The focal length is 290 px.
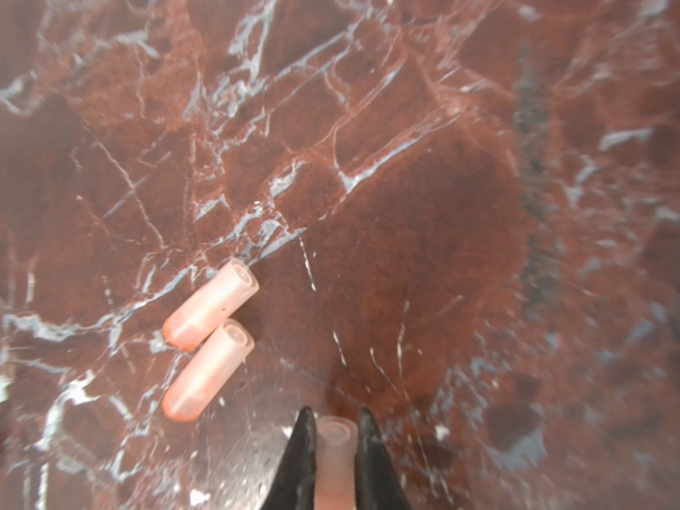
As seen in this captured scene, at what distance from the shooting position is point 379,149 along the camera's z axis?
0.373 ft

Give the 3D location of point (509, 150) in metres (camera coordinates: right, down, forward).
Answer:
(0.061, -0.035, 0.105)

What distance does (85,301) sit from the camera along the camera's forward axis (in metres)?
0.13

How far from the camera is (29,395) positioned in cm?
13.2

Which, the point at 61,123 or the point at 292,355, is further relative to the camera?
the point at 61,123

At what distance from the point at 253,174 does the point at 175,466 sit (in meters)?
0.12

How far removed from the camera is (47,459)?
0.415ft

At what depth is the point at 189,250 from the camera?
12.4 cm

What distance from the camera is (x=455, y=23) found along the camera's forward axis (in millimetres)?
113

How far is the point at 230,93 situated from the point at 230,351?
0.343 feet

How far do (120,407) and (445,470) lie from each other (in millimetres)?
135

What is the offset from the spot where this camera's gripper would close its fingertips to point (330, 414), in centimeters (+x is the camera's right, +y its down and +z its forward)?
(0.0, 0.5, 1.3)

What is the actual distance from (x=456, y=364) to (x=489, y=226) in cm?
4.7

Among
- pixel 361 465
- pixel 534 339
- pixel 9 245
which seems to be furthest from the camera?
pixel 9 245

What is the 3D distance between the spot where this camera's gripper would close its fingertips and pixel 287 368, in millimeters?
26

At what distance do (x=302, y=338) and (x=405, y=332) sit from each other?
0.04 m

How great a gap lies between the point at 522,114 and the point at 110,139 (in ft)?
0.59

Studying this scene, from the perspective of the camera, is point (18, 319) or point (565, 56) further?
point (18, 319)

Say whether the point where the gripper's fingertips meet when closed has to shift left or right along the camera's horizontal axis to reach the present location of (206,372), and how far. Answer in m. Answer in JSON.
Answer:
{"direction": "left", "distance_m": 0.046}

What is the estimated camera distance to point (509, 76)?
10.8 cm

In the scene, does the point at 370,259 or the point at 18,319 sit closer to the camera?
the point at 370,259

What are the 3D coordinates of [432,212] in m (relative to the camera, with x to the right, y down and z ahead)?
(0.034, -0.015, 0.108)

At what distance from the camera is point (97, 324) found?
129 millimetres

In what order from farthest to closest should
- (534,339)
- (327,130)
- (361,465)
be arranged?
(327,130) → (534,339) → (361,465)

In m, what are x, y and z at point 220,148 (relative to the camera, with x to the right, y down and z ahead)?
(-0.053, -0.044, 0.126)

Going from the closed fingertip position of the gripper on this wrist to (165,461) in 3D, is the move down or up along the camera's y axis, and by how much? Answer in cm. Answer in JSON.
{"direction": "down", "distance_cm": 2.9}

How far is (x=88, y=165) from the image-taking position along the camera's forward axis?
0.455 ft
